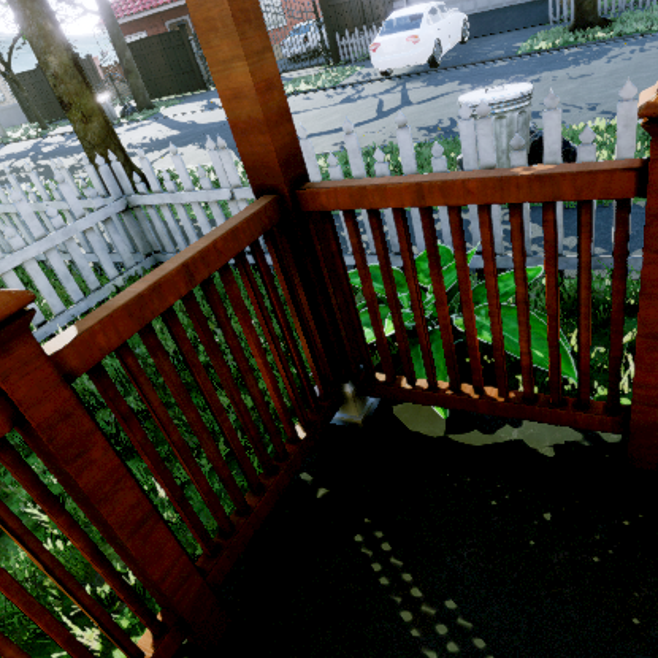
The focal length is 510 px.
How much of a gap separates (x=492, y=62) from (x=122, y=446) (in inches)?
518

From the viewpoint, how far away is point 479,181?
1.23 m

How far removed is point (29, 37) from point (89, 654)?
346 inches

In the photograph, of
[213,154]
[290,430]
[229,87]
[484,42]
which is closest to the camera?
[229,87]

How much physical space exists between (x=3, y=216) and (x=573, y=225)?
593 cm

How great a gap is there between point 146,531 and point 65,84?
27.9ft

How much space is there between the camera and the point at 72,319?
14.5ft

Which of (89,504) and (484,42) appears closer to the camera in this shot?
(89,504)

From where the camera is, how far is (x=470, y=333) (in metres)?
1.54

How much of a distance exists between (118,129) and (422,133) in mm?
14668

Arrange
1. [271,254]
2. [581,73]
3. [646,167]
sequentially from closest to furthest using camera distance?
[646,167], [271,254], [581,73]

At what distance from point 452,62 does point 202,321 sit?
1479 centimetres

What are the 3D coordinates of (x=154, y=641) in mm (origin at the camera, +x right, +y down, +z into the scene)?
(-417, 760, 1296)

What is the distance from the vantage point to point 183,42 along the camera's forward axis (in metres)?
21.6

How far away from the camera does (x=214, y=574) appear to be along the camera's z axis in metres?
1.42

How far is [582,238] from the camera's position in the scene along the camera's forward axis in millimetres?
1203

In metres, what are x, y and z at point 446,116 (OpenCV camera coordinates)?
(2.07, -3.70, 8.58)

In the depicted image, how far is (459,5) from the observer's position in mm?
17445

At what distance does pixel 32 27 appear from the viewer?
742 cm

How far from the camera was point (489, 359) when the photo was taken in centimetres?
266

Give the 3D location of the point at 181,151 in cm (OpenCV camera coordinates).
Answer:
(-329, -406, 1185)

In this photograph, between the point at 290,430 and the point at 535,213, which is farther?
the point at 535,213

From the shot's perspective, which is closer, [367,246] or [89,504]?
[89,504]
